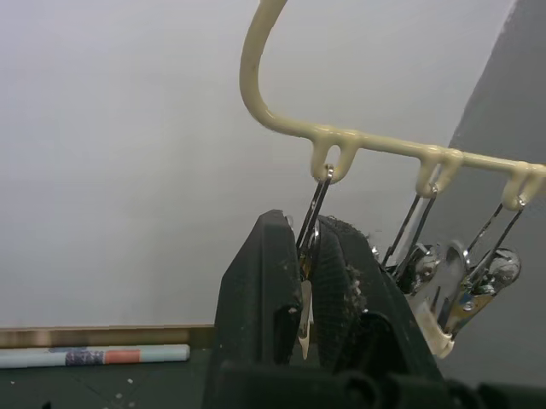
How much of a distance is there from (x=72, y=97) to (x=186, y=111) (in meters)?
0.17

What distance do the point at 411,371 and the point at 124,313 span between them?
0.82 meters

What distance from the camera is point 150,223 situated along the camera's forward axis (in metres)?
0.65

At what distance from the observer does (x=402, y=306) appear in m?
0.07

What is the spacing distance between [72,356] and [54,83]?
0.61 m

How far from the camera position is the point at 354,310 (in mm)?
63

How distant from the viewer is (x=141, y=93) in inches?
20.79

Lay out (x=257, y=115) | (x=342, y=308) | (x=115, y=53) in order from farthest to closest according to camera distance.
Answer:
(x=115, y=53) > (x=257, y=115) > (x=342, y=308)

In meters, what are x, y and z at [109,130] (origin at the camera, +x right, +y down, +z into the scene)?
(-0.266, -0.119, 0.546)

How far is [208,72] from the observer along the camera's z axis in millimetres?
528

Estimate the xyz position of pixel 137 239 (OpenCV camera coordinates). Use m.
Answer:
(-0.266, 0.070, 0.663)

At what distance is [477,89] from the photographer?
65.4 cm

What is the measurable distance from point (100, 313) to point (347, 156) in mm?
784

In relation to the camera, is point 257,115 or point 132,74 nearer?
point 257,115

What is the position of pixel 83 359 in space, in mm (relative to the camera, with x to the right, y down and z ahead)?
(-437, 360, 768)

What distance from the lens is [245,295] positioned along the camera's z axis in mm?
65

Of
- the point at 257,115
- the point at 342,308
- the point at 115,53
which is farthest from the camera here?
the point at 115,53

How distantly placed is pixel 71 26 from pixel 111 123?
0.14 m

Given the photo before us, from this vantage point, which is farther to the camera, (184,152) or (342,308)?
(184,152)

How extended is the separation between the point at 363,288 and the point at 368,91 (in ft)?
1.95

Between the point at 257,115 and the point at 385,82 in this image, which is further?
the point at 385,82

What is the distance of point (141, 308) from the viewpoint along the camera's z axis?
75.9 centimetres

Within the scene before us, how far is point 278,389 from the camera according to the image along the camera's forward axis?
0.05 m
